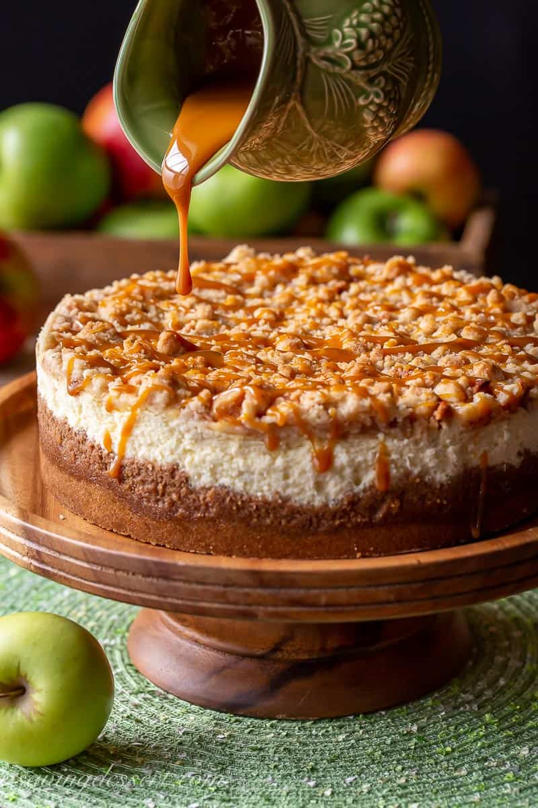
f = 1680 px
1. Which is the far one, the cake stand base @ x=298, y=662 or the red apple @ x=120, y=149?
Given the cake stand base @ x=298, y=662 and the red apple @ x=120, y=149, the farther one from the lens is the red apple.
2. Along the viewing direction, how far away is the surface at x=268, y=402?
Measured from the camera, the surface at x=268, y=402 is 63.2 cm away.
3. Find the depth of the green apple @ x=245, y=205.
Looking through the camera, the green apple @ x=245, y=205 is about 105.9 cm away.
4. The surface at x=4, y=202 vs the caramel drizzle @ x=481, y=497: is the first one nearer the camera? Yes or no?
No
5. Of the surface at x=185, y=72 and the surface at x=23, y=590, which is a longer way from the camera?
Measured from the camera, the farther of the surface at x=185, y=72 and the surface at x=23, y=590 is the surface at x=23, y=590.
